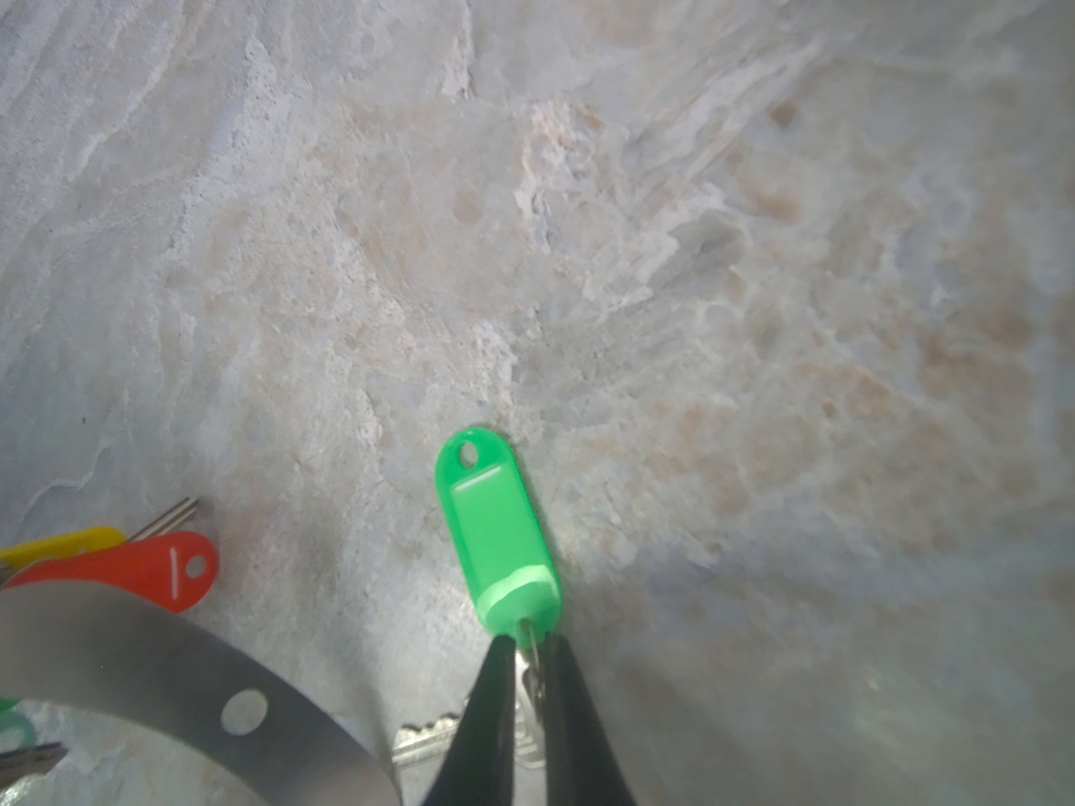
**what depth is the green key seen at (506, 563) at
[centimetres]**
~10.2 cm

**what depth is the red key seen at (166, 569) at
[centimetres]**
~13.1 cm

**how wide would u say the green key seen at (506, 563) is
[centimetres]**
~2.0 cm

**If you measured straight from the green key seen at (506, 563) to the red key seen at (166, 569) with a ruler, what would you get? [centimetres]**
~10.4 cm

